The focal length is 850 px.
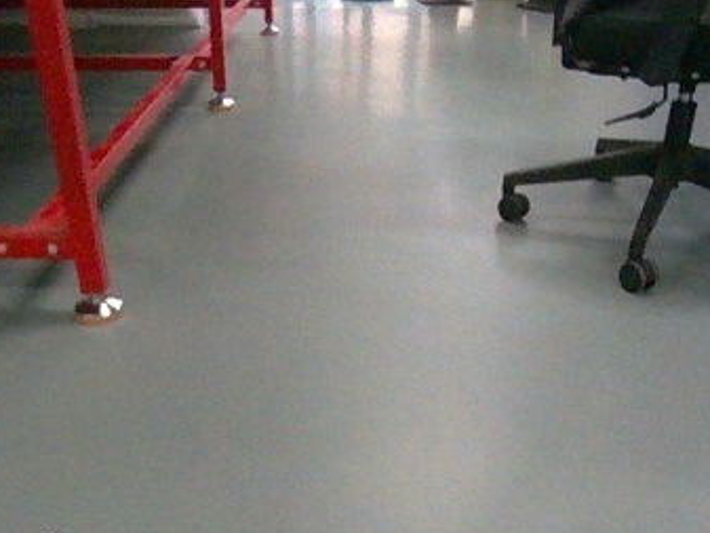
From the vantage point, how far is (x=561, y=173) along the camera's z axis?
5.856 ft

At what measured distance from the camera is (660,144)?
1748mm

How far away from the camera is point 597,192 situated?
1992 millimetres

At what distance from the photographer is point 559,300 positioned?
1.47 m

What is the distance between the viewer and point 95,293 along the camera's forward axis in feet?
4.46

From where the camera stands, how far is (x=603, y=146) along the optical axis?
6.609ft

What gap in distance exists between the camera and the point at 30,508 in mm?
937

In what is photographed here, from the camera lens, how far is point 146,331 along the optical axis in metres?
1.33
